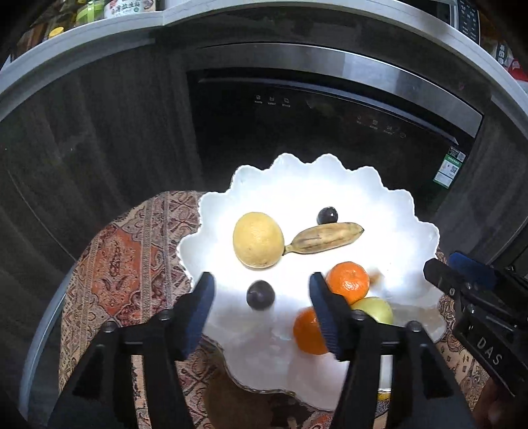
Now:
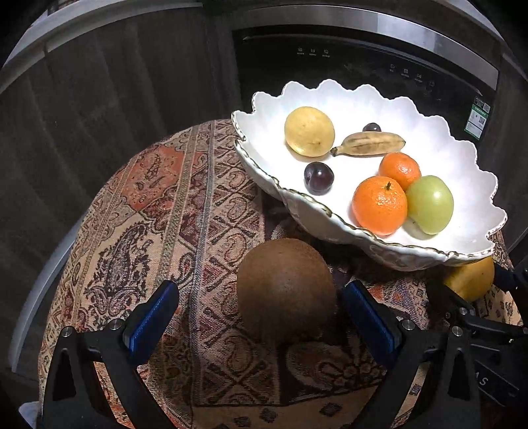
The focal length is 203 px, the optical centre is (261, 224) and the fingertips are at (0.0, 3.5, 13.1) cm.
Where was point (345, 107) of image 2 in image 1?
[301, 185]
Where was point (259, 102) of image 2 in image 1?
[205, 208]
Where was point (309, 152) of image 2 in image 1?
[256, 266]
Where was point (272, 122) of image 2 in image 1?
[220, 224]
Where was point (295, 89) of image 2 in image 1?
[247, 173]
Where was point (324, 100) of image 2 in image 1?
[279, 177]
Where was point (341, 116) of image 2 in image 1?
[296, 197]
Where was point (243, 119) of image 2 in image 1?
[187, 246]
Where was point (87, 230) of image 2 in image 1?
[71, 325]
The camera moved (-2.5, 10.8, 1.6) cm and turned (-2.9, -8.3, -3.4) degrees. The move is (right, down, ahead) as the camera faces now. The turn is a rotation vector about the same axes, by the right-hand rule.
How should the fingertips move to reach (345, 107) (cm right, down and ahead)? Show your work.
Match in image 1: (301, 185)
Lens distortion: too large to triangulate
Estimated depth ≈ 23.7 cm
Right of the camera ≈ 12.0 cm
Down from the camera ≈ -16.8 cm
From the fingertips = (right, down, depth) - fingertips = (12.0, -16.8, 23.7) - (0.0, 3.5, 13.1) = (12.0, -20.3, 10.6) cm
Between the fingers? no
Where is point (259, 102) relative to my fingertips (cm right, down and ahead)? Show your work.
Match in image 1: (205, 208)
Lens distortion: too large to triangulate
Estimated depth ≈ 19.8 cm
Right of the camera ≈ -0.2 cm
Down from the camera ≈ -13.7 cm
From the fingertips = (right, down, depth) - fingertips = (-0.2, -13.7, 19.8) - (0.0, 3.5, 13.1) = (-0.2, -17.2, 6.7) cm
Between the fingers? no
